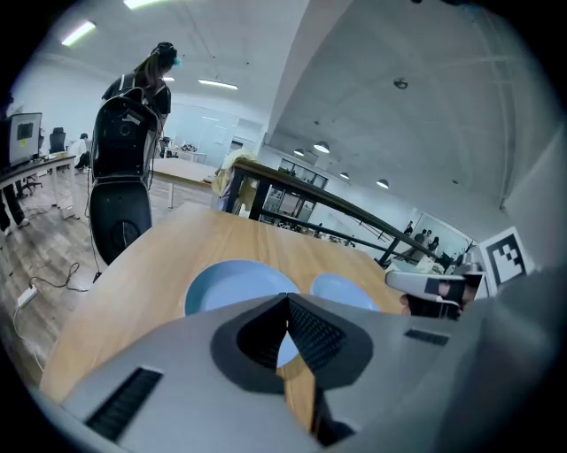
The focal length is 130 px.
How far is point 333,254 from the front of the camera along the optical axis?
2.145ft

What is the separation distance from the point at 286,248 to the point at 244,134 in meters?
5.147

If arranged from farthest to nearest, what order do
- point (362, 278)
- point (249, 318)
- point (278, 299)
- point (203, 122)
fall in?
point (203, 122), point (362, 278), point (278, 299), point (249, 318)

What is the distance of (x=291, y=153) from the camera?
597.5 centimetres

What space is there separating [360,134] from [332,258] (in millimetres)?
4803

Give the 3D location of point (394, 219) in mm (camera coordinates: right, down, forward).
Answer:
(4643, -304, 4622)

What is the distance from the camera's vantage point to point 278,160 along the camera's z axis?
6195mm

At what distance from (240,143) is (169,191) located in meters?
3.755

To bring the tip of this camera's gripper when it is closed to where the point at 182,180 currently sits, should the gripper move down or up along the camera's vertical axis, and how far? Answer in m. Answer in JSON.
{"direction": "up", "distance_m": 0.399}

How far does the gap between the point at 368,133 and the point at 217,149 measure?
495.6 centimetres

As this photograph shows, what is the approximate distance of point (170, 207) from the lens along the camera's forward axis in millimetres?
1715

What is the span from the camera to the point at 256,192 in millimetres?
705

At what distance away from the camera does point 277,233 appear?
62.7cm

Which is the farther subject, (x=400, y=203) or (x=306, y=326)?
(x=400, y=203)

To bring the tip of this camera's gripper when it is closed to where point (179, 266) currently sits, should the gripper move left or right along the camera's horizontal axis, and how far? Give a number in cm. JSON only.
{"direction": "left", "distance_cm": 25.4}

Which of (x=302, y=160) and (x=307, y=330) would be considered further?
(x=302, y=160)

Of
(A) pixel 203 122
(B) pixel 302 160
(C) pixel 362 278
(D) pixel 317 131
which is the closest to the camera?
(C) pixel 362 278

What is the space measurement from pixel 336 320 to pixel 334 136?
5774 mm

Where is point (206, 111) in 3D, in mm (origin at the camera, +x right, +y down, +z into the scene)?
(-2523, -3810, 3202)

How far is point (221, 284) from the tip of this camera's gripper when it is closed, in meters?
0.232

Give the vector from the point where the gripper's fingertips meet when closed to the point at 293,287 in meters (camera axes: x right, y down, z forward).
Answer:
(0.018, 0.098, 0.207)

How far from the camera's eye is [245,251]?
41.9 cm

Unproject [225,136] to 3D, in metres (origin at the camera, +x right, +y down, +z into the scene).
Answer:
(-1.962, -3.072, 3.796)

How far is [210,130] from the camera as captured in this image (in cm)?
356.1

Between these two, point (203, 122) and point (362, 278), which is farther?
point (203, 122)

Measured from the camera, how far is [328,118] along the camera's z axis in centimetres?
335.5

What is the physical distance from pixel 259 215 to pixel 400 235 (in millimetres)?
1312
